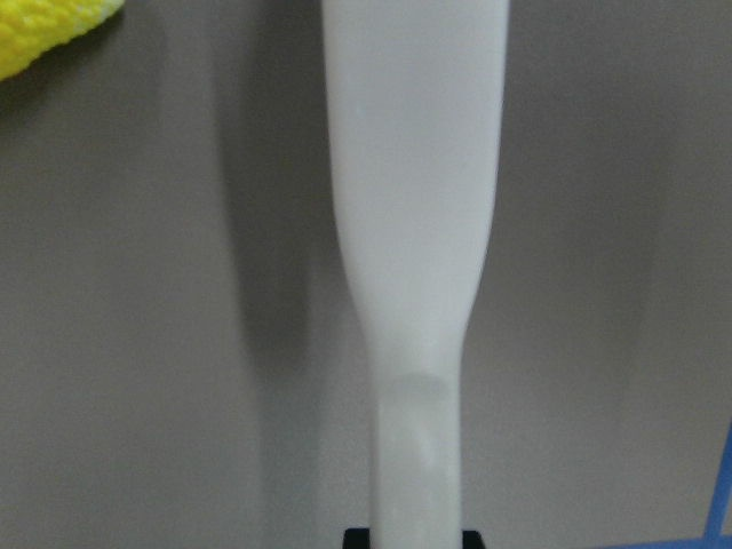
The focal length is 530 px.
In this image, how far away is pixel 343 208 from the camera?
13.1cm

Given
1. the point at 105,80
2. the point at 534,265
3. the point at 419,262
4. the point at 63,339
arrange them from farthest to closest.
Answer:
1. the point at 534,265
2. the point at 63,339
3. the point at 105,80
4. the point at 419,262

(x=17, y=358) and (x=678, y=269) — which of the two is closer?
(x=17, y=358)

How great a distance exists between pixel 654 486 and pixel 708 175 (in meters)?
0.161

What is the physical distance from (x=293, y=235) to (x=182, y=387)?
8.0cm

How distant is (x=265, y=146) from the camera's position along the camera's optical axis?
0.669 ft

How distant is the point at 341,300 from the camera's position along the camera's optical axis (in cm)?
22.4

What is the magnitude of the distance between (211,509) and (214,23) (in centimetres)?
20.3

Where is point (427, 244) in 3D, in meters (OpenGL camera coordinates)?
(0.014, 0.007, -0.127)

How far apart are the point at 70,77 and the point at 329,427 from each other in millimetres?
173

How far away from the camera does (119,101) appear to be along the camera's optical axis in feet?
0.629

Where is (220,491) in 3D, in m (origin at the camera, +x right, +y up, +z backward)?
(-0.066, -0.098, -0.237)

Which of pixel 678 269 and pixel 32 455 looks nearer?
pixel 32 455

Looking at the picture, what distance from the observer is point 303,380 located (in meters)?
0.231

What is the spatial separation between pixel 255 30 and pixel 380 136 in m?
0.099

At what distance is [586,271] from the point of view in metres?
0.241

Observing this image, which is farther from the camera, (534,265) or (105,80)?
(534,265)

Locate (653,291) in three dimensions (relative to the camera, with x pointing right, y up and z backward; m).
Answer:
(0.135, -0.009, -0.249)

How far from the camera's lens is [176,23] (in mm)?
188

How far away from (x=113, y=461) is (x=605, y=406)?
0.229 meters

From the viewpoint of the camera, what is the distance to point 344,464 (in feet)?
0.800

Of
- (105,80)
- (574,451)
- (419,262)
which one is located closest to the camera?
(419,262)

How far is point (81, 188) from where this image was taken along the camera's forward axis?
19.7 cm
